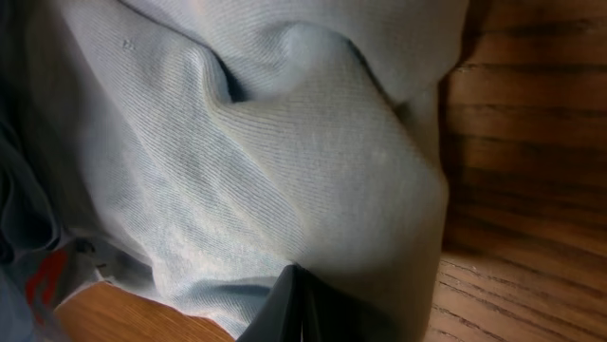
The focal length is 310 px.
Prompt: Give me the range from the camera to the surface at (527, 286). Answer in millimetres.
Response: 84

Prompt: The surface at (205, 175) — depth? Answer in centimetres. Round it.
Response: 10

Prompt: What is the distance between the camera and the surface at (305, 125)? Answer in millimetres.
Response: 79

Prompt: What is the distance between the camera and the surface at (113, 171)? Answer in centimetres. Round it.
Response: 13

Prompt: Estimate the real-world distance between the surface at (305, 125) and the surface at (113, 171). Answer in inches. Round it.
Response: 4

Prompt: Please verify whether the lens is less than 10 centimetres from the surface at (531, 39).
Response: Yes

